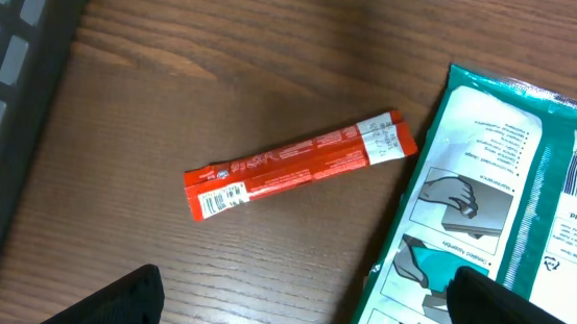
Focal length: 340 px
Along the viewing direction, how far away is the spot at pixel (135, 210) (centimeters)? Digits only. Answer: 23
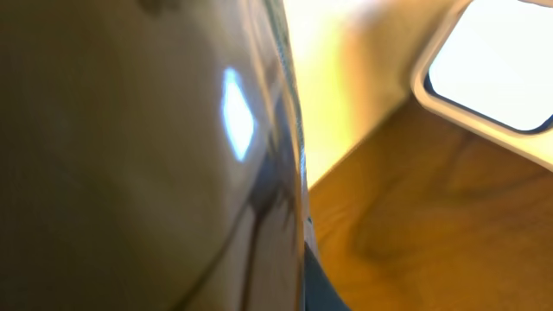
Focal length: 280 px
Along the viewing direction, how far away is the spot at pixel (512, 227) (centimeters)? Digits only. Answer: 24
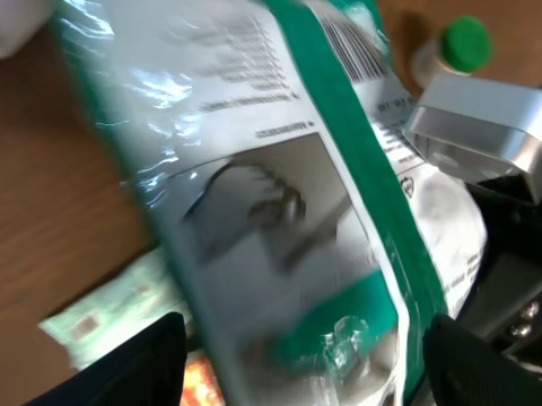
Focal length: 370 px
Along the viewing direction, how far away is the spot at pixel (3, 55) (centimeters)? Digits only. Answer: 38
